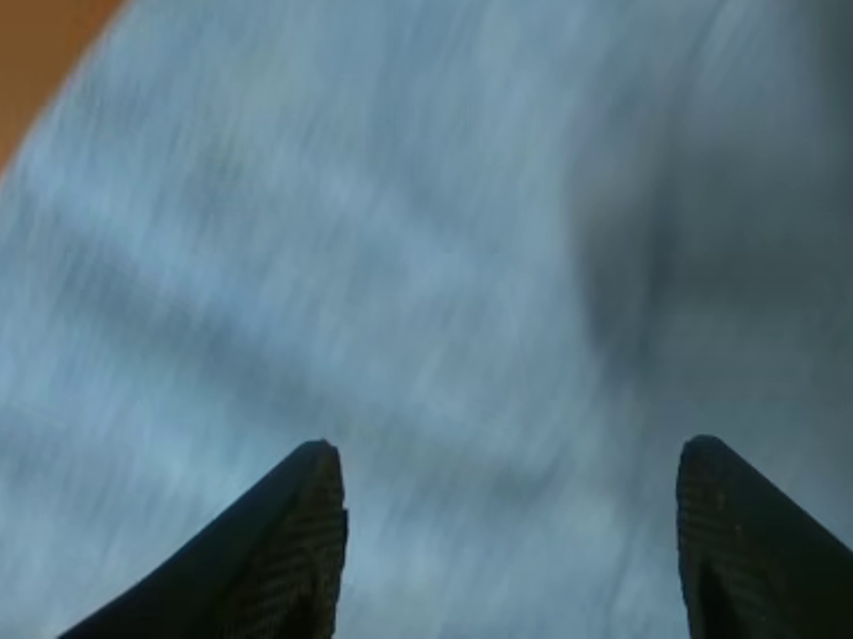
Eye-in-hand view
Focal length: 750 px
The Euclidean distance from the gripper fingertips to the cloth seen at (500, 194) is 10.6 centimetres.
